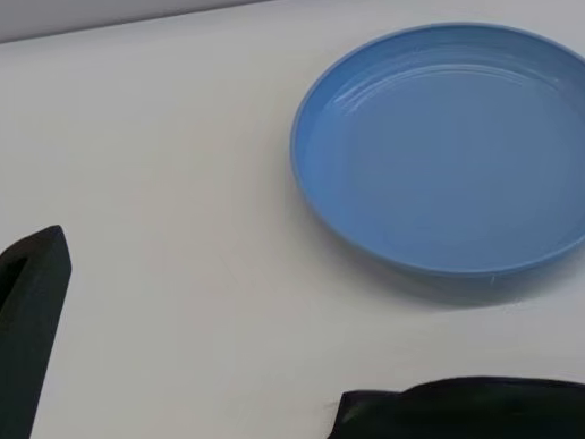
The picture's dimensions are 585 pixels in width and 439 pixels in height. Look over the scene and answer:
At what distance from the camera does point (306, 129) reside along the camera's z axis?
1.520ft

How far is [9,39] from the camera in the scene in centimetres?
58.9

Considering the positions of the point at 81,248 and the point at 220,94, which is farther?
the point at 220,94

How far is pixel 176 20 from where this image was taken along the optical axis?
580 mm

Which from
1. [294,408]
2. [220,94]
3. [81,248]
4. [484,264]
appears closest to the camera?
[294,408]

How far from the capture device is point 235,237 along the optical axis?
44.5cm

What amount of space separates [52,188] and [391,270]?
232mm

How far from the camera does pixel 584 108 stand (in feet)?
1.495

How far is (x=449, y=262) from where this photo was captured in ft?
1.340

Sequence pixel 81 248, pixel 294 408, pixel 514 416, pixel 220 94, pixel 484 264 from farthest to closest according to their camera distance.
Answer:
pixel 220 94 → pixel 81 248 → pixel 484 264 → pixel 294 408 → pixel 514 416

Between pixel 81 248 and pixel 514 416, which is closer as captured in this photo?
pixel 514 416

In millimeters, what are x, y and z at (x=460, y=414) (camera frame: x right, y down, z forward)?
(75, 87, 318)

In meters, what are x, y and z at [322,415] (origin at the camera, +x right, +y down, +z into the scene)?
(0.015, 0.101, 0.369)

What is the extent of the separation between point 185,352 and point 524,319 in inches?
7.29

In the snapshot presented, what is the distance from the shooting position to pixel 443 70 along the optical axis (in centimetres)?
49.9

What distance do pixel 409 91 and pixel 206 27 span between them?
173mm

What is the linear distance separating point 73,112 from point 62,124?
0.038ft

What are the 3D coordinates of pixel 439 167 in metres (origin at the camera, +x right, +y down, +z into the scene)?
(0.090, -0.031, 0.452)

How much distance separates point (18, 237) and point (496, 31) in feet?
1.104

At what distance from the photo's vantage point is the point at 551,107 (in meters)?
0.468

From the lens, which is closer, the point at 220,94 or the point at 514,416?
the point at 514,416

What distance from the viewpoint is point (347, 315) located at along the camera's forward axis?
1.320 feet

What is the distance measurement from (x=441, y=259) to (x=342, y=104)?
13.4 cm
